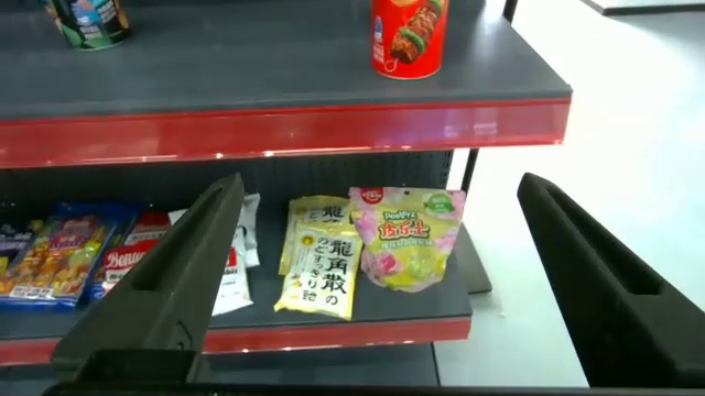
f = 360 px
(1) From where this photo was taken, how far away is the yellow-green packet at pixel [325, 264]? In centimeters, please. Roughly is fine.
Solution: 66 cm
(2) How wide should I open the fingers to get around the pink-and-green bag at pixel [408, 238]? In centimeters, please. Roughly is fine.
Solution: 15 cm
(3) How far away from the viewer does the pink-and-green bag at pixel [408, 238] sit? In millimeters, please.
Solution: 583 mm
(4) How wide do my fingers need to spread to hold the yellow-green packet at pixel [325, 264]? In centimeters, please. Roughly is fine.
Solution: 12 cm
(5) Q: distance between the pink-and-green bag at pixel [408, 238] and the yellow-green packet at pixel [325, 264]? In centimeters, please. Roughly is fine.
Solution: 17 cm
